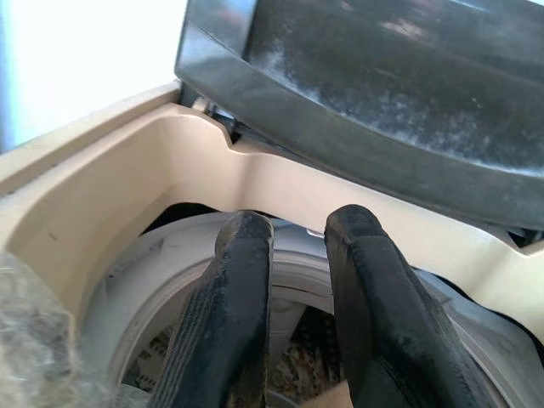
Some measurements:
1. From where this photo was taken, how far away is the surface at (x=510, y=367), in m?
0.360
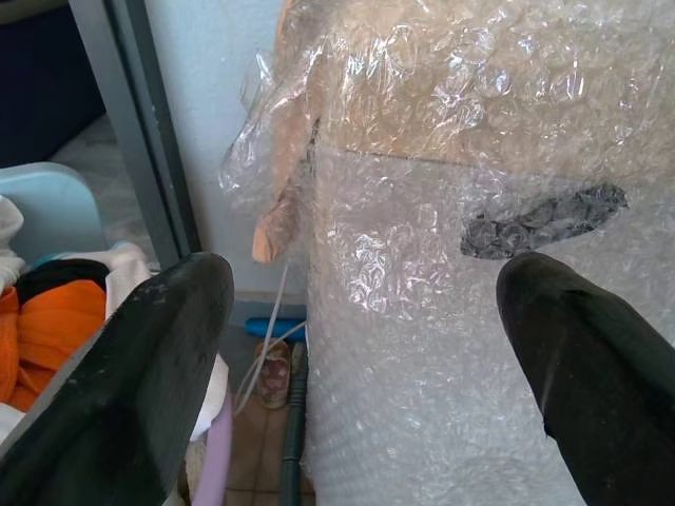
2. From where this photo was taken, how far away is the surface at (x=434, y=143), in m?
0.145
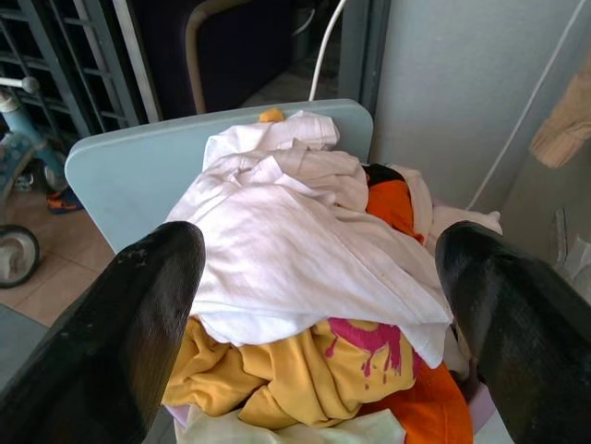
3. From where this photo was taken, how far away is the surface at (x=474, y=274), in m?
0.084
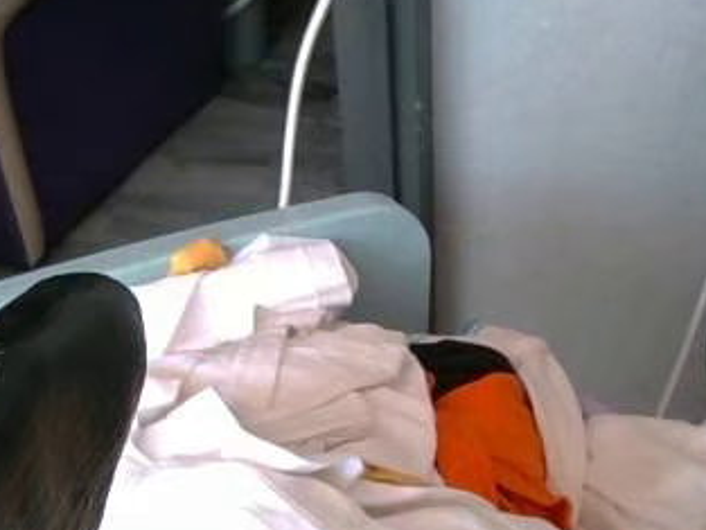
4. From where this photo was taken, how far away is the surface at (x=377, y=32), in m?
0.818
